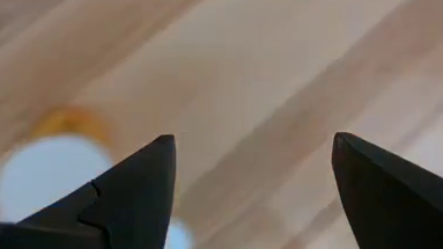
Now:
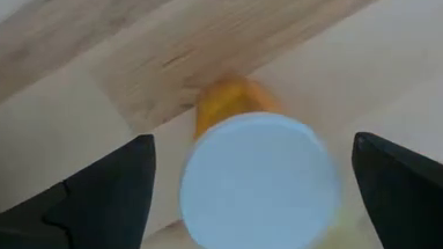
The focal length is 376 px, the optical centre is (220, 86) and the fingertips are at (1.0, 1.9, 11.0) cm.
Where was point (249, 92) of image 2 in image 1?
[72, 115]
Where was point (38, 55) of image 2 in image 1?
out of view
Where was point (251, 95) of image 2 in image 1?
[74, 118]
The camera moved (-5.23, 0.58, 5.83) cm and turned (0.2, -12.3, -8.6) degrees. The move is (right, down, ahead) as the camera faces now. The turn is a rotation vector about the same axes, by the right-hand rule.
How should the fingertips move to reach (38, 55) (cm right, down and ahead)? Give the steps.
Match in image 1: out of view, so can't triangulate
Depth ≈ 16.4 cm
Right of the camera = (x − centre x) × depth / focal length = (38 − 220) × 16.4 / 376 = -7.9 cm
Down from the camera = (y − centre y) × depth / focal length = (55 − 86) × 16.4 / 376 = -1.4 cm
From the fingertips = (right, down, depth) − fingertips = (-7.9, -1.4, 16.4) − (1.0, 1.9, 11.0) = (-8.9, -3.3, 5.4) cm
Between the fingers? no
